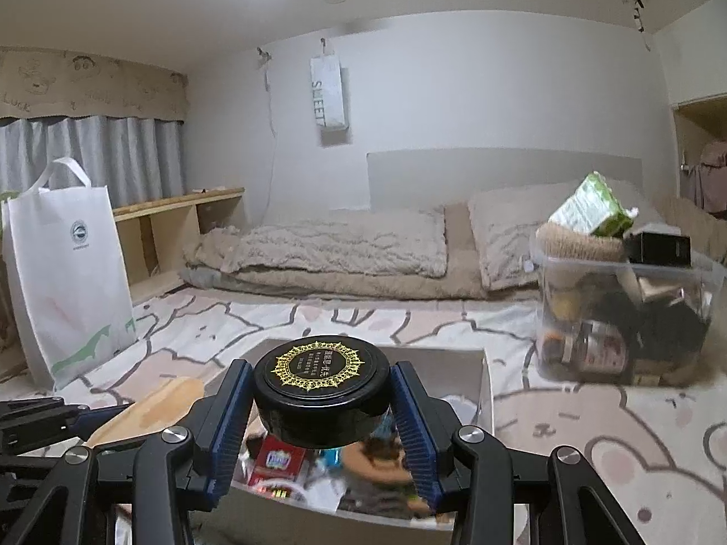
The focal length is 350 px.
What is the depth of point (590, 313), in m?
0.404
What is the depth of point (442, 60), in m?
1.035
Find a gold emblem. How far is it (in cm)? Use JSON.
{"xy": [324, 359], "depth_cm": 11.9}
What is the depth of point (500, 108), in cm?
102.7
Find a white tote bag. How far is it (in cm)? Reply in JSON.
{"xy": [70, 293], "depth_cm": 52.4}
